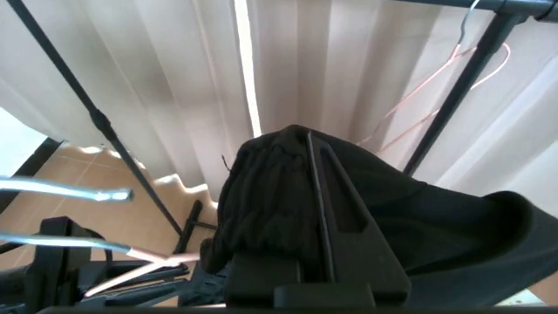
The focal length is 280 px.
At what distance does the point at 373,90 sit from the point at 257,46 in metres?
0.32

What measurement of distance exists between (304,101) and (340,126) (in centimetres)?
14.4

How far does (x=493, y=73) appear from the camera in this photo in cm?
60.9

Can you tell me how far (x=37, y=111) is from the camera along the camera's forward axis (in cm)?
137.5

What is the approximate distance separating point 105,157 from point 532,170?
1.94m

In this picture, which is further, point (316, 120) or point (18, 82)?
point (18, 82)

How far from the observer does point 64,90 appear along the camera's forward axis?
1.18 m

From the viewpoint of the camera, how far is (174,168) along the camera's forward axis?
4.931 ft

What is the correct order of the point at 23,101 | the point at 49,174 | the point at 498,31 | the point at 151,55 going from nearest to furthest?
the point at 498,31, the point at 151,55, the point at 23,101, the point at 49,174

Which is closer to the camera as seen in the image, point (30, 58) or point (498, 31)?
point (498, 31)

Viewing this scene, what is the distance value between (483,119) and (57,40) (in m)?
1.26

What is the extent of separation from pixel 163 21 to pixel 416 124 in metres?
0.73

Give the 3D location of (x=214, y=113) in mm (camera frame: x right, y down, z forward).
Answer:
(-212, -144, 970)

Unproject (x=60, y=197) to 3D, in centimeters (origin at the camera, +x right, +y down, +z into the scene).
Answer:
(-115.0, 22.0, 149.3)

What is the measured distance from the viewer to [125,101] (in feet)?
3.50

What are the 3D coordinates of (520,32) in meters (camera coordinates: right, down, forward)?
(0.460, -0.233, 0.533)

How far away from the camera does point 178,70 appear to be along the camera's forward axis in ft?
2.70

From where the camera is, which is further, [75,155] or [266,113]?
[75,155]

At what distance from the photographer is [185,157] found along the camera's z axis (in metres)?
1.27

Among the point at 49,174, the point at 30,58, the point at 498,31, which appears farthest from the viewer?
the point at 49,174

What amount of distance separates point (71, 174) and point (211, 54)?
1337 millimetres

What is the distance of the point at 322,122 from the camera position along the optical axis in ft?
2.87

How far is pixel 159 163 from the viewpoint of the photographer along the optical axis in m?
1.44
